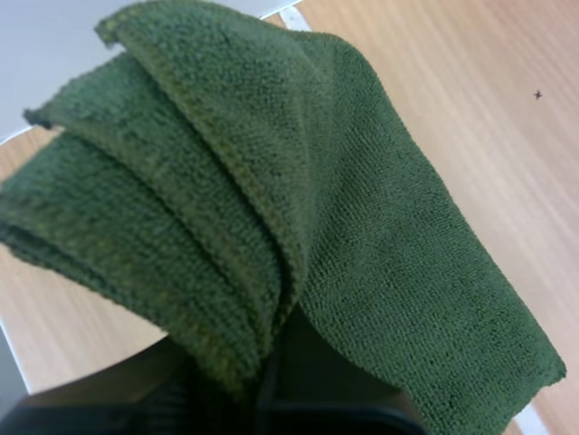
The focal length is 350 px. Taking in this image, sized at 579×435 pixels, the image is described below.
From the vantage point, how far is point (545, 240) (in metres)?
0.190

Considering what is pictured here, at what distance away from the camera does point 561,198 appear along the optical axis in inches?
7.58

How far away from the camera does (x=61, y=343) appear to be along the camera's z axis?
188 millimetres

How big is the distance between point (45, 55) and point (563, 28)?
0.891 ft

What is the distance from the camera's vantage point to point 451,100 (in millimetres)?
199

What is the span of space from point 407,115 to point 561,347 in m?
0.149

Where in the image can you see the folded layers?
[272, 218]

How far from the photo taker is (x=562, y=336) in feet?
0.608

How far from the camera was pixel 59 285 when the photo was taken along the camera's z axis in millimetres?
191

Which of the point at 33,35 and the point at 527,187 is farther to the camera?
the point at 527,187

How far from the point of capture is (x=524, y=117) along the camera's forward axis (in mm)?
197

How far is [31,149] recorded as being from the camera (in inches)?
7.81

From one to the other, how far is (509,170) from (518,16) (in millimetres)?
92

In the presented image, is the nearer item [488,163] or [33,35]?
[33,35]

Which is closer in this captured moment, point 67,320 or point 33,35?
point 33,35

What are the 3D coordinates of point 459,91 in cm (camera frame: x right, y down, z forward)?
(9.3, -7.1, 19.9)

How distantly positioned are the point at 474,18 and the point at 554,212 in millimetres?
120

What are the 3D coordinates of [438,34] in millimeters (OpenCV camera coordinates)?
(83, -105, 202)
